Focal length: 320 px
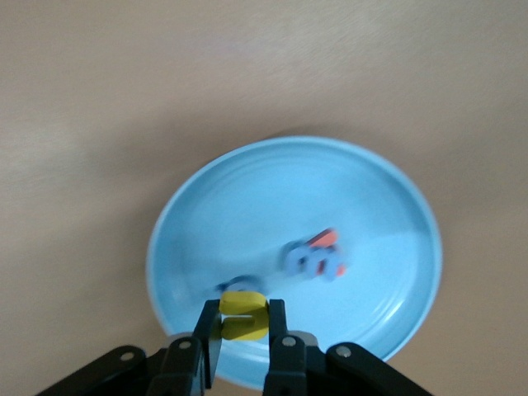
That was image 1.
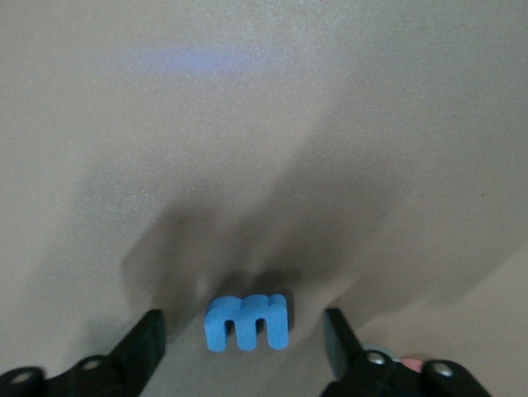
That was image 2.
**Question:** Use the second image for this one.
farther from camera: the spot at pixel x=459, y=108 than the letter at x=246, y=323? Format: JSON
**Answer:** {"answer": false}

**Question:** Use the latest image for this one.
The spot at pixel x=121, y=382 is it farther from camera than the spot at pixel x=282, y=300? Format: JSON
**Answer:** {"answer": false}

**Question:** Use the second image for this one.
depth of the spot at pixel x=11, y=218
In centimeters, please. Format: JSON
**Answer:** {"answer_cm": 13.4}

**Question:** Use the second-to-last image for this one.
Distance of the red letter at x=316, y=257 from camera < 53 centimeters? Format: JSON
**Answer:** {"answer": true}

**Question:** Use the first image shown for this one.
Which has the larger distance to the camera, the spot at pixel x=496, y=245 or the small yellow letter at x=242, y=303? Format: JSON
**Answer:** {"answer": "spot at pixel x=496, y=245"}

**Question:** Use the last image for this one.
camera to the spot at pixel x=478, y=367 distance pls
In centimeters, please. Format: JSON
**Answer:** {"answer_cm": 15.6}

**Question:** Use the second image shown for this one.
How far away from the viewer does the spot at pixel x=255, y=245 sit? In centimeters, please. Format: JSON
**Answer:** {"answer_cm": 13.7}

